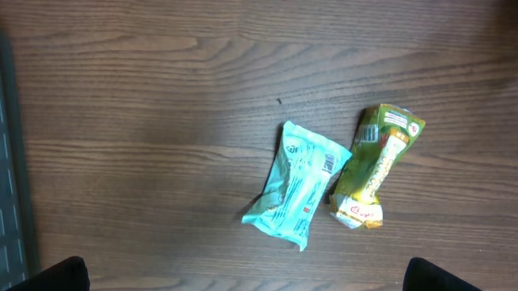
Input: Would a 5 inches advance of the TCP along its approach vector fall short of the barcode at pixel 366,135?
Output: Yes.
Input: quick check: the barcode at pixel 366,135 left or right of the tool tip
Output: right
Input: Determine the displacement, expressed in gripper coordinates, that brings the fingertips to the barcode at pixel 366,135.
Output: Right 5.4 inches, then down 1.6 inches, then forward 9.4 inches.
